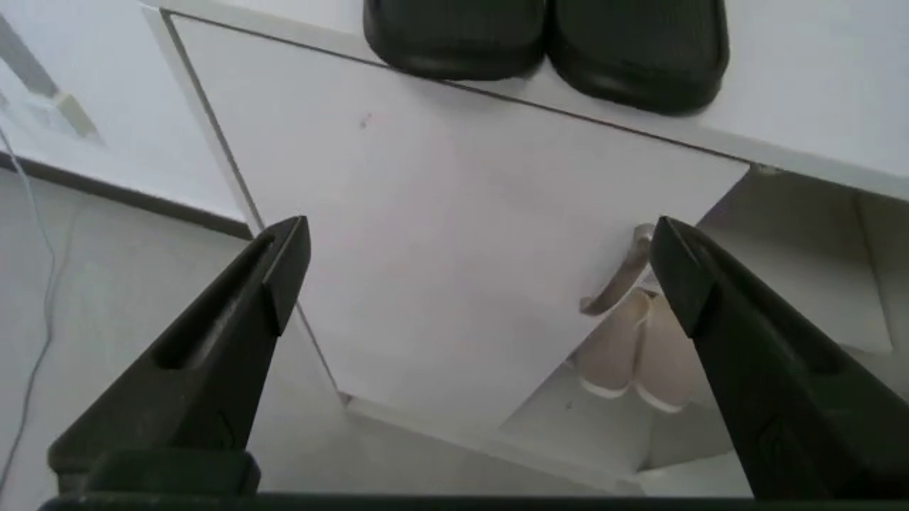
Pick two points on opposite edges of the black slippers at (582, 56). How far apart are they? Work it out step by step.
Actual size: about 13.8 cm
Endpoints: (382, 56), (727, 56)
Apparent size = 727 - 382 = 345 px
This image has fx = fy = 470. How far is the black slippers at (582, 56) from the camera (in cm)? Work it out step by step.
Depth = focal length * actual size / apparent size = 470 * 13.8 / 345 = 18.8 cm
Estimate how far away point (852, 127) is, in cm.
19.8
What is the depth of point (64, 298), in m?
0.949
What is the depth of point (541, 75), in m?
0.189
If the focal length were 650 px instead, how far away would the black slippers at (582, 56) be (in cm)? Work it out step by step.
Depth = focal length * actual size / apparent size = 650 * 13.8 / 345 = 26.0 cm
